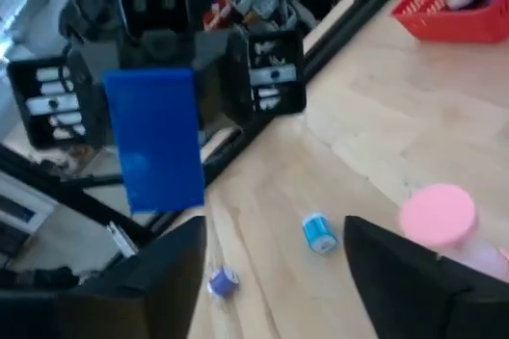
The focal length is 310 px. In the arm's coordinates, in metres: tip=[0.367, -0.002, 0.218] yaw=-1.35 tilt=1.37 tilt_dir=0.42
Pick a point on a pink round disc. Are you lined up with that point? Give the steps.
Pink round disc: pixel (437, 214)
Where the gripper would land if lowered vertically: below the image
Error right in the image ≈ 0.037 m
Error up in the image ≈ 0.064 m
Image right, in the arm's axes = (cos(yaw), sin(yaw)) = (cos(-1.35), sin(-1.35)) = (0.219, -0.976)
Image up, in the arm's axes = (-sin(yaw), cos(yaw)) = (0.976, 0.219)
Move = error right × image right + error up × image up = 0.037 × (0.219, -0.976) + 0.064 × (0.976, 0.219) = (0.071, -0.022) m
New position = tip + move = (0.367, -0.002) + (0.071, -0.022) = (0.438, -0.024) m
Distance to move = √(0.071² + (-0.022)²) = 0.074 m
Lined up (within 0.02 m)? 0.074 ≥ 0.02, so no
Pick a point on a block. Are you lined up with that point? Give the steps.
Block: pixel (158, 138)
Where the gripper would land if lowered vertically: below the image
Error right in the image ≈ -0.024 m
Error up in the image ≈ 0.040 m
Image right, in the arm's axes = (cos(yaw), sin(yaw)) = (cos(-1.35), sin(-1.35)) = (0.219, -0.976)
Image up, in the arm's axes = (-sin(yaw), cos(yaw)) = (0.976, 0.219)
Move = error right × image right + error up × image up = -0.024 × (0.219, -0.976) + 0.040 × (0.976, 0.219) = (0.034, 0.032) m
New position = tip + move = (0.367, -0.002) + (0.034, 0.032) = (0.401, 0.030) m
Distance to move = √(0.034² + 0.032²) = 0.047 m
Lined up (within 0.02 m)? 0.047 ≥ 0.02, so no
